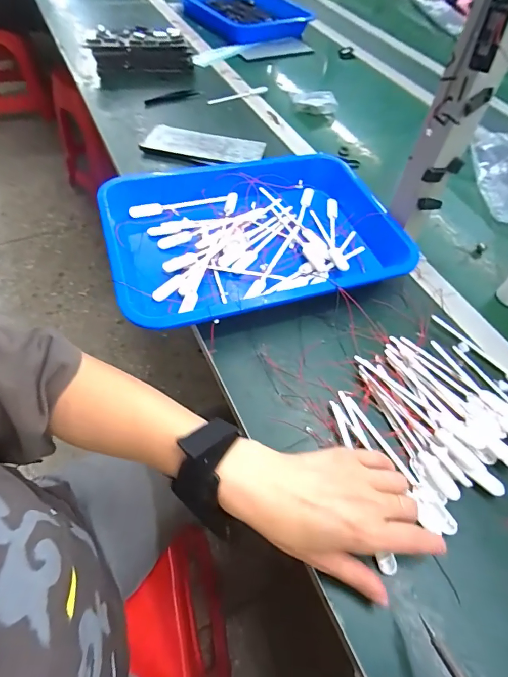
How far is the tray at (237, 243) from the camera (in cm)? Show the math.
Edge pixels: (114, 294), (411, 239)
Physical size ≈ 40.3 cm
Size in pixels = √((411 - 114)² + (294 - 239)²) = 302 px
Focal length ≈ 380 px
Distance from the camera = focal length × physical size / size in pixels = 380 × 40.3 / 302 = 50.7 cm
